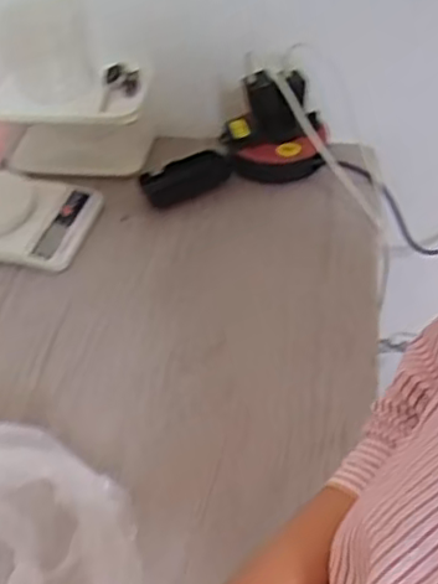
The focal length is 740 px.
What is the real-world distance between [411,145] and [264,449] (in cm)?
49.1

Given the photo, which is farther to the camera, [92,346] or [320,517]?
[92,346]

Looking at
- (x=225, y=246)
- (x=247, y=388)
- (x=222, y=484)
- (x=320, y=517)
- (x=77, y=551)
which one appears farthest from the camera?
(x=225, y=246)

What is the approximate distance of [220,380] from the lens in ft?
2.209

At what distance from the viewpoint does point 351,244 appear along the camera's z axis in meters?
0.795

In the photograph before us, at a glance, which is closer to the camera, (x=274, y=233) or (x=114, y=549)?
(x=114, y=549)

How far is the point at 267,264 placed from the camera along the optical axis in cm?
77.5

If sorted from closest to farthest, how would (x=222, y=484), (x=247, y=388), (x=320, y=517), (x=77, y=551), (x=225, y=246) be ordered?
(x=320, y=517), (x=77, y=551), (x=222, y=484), (x=247, y=388), (x=225, y=246)

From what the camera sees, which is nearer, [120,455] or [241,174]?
[120,455]

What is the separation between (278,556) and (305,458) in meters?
0.255

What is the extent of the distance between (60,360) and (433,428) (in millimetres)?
418

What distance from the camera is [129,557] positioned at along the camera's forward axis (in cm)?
50.5

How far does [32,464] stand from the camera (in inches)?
19.13

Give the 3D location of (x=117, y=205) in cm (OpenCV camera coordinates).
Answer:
(-12.1, -10.3, 87.3)

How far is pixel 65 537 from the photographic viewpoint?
0.530 meters

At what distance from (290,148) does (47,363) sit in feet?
1.251

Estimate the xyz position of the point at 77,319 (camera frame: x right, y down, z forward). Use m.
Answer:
(-0.140, 0.027, 0.726)

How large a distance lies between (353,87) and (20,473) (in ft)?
1.955

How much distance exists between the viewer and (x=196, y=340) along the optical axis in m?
0.709

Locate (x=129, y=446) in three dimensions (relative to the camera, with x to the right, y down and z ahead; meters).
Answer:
(-0.074, 0.128, 0.609)

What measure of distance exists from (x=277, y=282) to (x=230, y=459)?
218mm

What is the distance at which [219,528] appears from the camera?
571mm

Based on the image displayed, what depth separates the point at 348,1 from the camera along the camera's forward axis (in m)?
0.781
